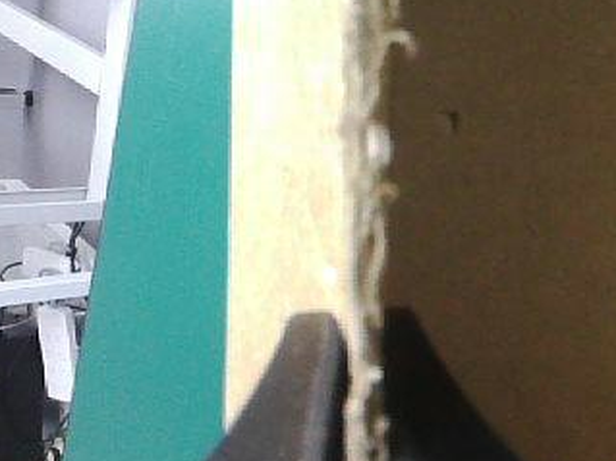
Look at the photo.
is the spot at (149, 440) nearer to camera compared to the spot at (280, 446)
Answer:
No
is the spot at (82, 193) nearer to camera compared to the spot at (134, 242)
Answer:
No
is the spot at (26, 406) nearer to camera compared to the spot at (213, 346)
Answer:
No
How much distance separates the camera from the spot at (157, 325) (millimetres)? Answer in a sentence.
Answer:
It's 578 millimeters away.
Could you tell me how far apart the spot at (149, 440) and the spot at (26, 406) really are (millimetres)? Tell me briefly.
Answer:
~2169 millimeters
